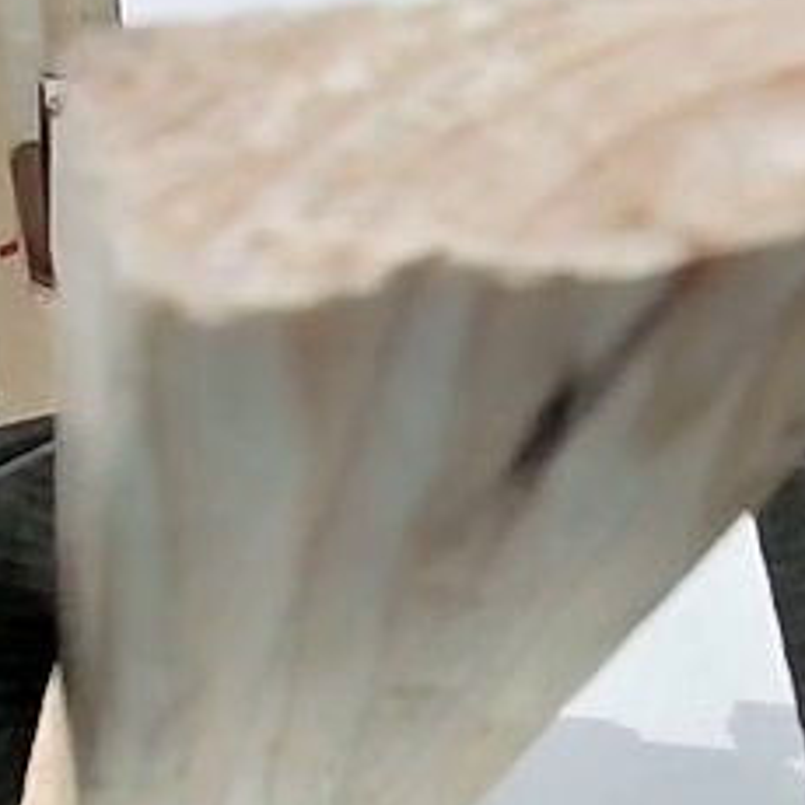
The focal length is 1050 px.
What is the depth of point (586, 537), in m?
0.069
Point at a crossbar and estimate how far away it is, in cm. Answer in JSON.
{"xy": [432, 463], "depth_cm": 6.3}
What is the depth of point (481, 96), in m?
0.063
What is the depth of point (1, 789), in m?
0.080
